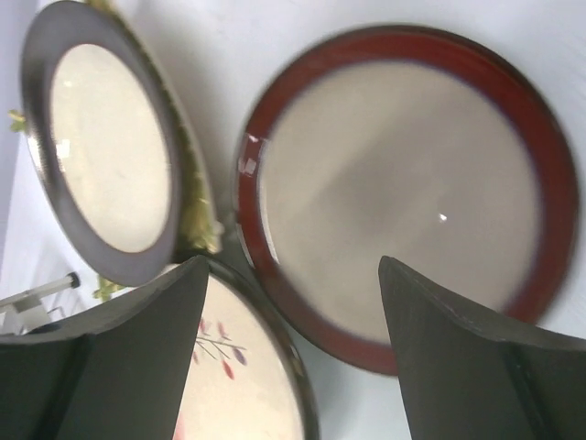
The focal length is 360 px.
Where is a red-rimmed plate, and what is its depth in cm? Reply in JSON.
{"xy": [399, 142], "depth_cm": 19.7}
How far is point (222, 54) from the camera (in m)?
0.263
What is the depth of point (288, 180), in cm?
24.4
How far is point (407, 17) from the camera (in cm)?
18.4
